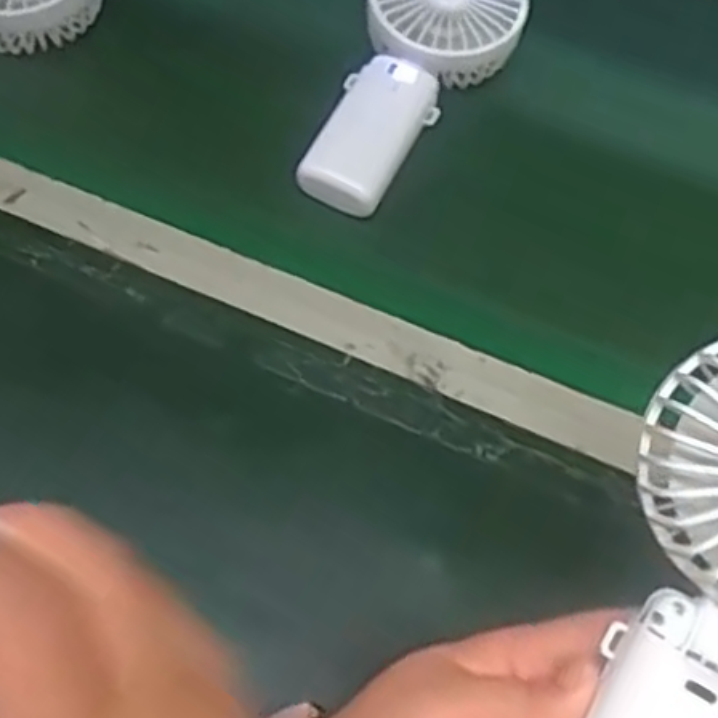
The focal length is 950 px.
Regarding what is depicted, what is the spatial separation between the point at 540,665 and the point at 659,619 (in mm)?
45

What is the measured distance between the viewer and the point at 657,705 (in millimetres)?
294

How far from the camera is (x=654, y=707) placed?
0.965ft

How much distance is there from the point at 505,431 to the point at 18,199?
26.8 centimetres

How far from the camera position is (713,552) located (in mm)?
289

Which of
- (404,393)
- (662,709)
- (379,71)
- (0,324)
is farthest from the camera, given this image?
(379,71)

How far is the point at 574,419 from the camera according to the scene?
0.454 meters

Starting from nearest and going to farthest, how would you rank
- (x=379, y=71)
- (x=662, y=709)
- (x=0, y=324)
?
(x=662, y=709)
(x=0, y=324)
(x=379, y=71)

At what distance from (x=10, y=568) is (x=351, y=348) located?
273 millimetres

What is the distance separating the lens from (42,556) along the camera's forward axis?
0.672 ft

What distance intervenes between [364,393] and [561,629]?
0.486 feet

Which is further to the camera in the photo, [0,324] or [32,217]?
[32,217]

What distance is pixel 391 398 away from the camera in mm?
443

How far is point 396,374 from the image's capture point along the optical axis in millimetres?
454

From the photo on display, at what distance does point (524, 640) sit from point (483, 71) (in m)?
0.322

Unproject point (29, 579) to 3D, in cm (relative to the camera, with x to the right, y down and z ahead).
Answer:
(-6.8, 4.5, 19.7)

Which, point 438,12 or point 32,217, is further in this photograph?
point 438,12

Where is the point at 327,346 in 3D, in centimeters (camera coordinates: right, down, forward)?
(-1.5, -0.7, 45.7)

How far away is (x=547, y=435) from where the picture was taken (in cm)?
45.0

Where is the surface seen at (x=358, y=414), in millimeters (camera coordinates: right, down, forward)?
(-1, 24, 431)

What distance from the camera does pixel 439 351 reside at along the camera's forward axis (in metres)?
0.462

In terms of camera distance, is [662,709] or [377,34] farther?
[377,34]

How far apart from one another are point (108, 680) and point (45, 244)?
32.6 centimetres
